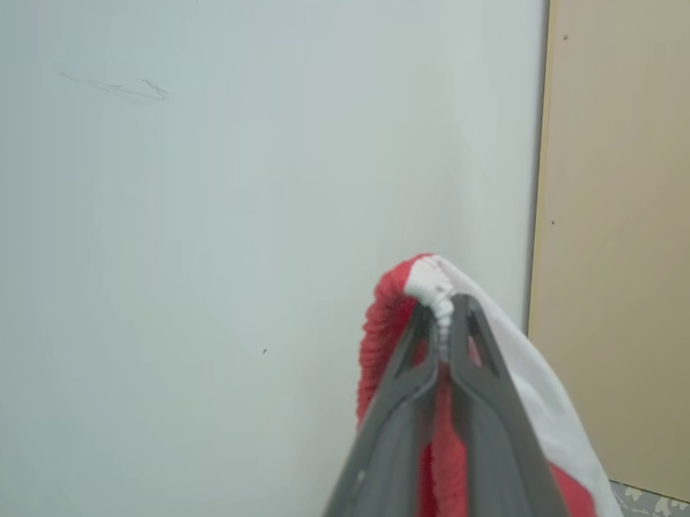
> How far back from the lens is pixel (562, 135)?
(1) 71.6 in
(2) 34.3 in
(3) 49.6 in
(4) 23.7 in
(2)
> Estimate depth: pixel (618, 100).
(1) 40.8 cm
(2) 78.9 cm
(2)
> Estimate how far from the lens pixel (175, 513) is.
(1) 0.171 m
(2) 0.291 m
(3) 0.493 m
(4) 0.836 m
(3)
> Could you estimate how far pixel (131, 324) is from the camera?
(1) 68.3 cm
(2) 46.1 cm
(2)
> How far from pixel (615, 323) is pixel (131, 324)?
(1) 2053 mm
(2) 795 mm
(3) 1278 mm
(2)
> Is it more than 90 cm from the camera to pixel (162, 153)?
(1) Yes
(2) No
(2)
